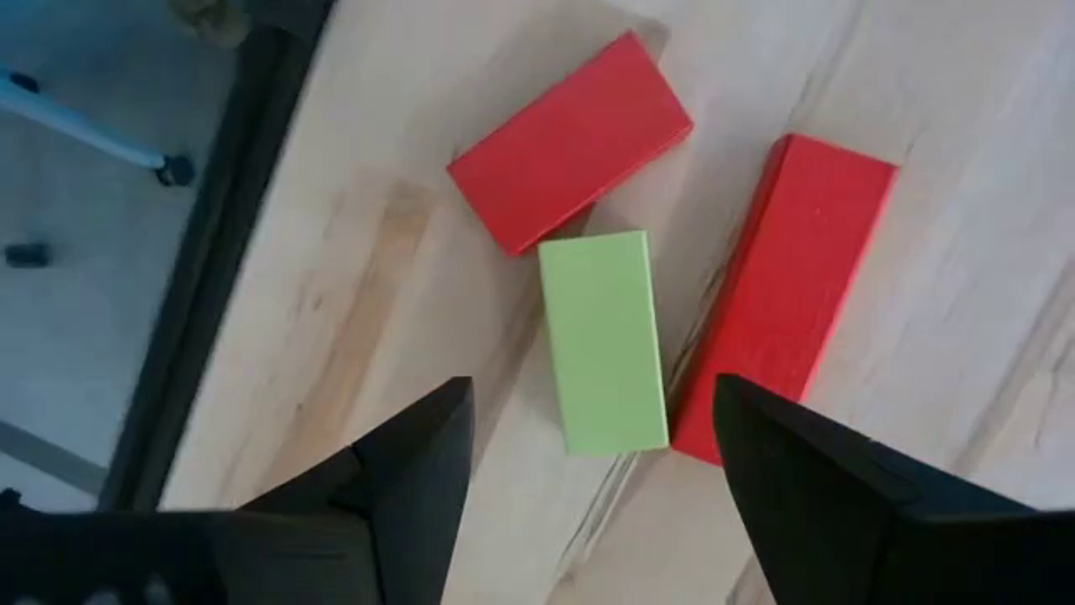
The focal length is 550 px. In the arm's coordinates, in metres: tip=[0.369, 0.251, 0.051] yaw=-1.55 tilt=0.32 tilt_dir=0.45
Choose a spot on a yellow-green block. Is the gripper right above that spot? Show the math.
Yellow-green block: pixel (595, 268)
Going straight down, the gripper lands at: (607, 359)
Error right in the image ≈ -0.003 m
Error up in the image ≈ 0.025 m
Image right, in the arm's axes = (cos(yaw), sin(yaw)) = (cos(-1.55), sin(-1.55)) = (0.021, -1.000)
Image up, in the arm's axes = (-sin(yaw), cos(yaw)) = (1.000, 0.021)
Move = error right · image right + error up · image up = -0.003 · (0.021, -1.000) + 0.025 · (1.000, 0.021) = (0.025, 0.004) m
New position = tip + move = (0.369, 0.251) + (0.025, 0.004) = (0.394, 0.255) m
Length of the move = √(0.025² + 0.004²) = 0.025 m
Lined up (within 0.02 m)? 0.025 ≥ 0.02, so no
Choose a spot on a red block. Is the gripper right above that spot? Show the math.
Red block: pixel (607, 118)
Going straight down, the gripper lands at: (607, 359)
Error right in the image ≈ -0.001 m
Error up in the image ≈ 0.065 m
Image right, in the arm's axes = (cos(yaw), sin(yaw)) = (cos(-1.55), sin(-1.55)) = (0.021, -1.000)
Image up, in the arm's axes = (-sin(yaw), cos(yaw)) = (1.000, 0.021)
Move = error right · image right + error up · image up = -0.001 · (0.021, -1.000) + 0.065 · (1.000, 0.021) = (0.065, 0.002) m
New position = tip + move = (0.369, 0.251) + (0.065, 0.002) = (0.434, 0.253) m
Length of the move = √(0.065² + 0.002²) = 0.065 m
Lined up (within 0.02 m)? 0.065 ≥ 0.02, so no
